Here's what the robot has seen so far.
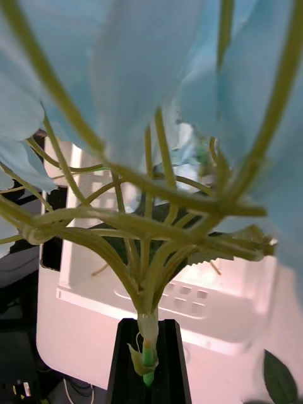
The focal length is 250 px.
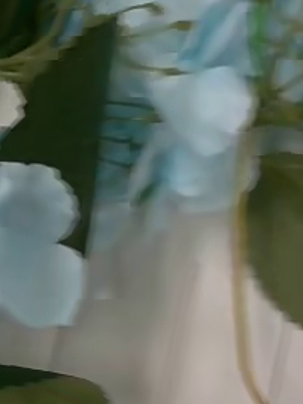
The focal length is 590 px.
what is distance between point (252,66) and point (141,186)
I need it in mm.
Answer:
roughly 65 mm
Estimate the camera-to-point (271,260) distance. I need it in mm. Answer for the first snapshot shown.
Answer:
The depth is 320 mm.
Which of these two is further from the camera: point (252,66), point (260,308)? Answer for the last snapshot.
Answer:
The farther one is point (260,308).
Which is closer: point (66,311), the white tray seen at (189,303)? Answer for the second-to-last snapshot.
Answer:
The white tray seen at (189,303), I think.
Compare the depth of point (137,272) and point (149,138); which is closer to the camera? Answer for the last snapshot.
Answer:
Point (149,138) is nearer the lens.
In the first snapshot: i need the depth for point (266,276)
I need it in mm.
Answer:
Point (266,276) sits about 323 mm away.
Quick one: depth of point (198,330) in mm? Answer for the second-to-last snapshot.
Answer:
283 mm from the camera.
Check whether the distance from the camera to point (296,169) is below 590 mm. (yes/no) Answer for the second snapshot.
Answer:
yes
